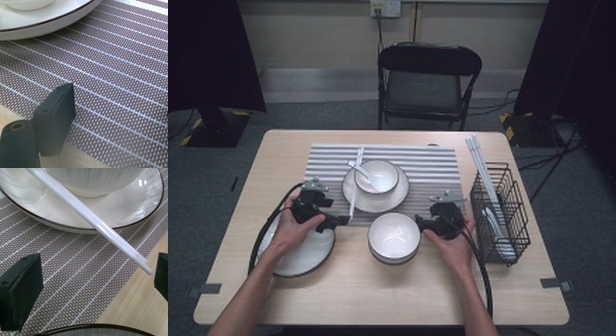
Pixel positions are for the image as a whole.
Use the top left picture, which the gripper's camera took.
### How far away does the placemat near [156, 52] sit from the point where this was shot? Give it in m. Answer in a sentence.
From the lens, the placemat near [156, 52] is about 0.125 m away.

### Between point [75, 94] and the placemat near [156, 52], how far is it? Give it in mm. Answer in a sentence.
Point [75, 94] lies at a distance from the placemat near [156, 52] of about 79 mm.

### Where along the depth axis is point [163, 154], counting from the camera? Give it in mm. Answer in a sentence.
Point [163, 154] sits 87 mm from the camera.

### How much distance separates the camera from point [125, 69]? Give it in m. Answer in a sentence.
From the lens, point [125, 69] is about 0.122 m away.

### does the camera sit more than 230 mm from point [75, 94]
no

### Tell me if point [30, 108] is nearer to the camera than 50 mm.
no

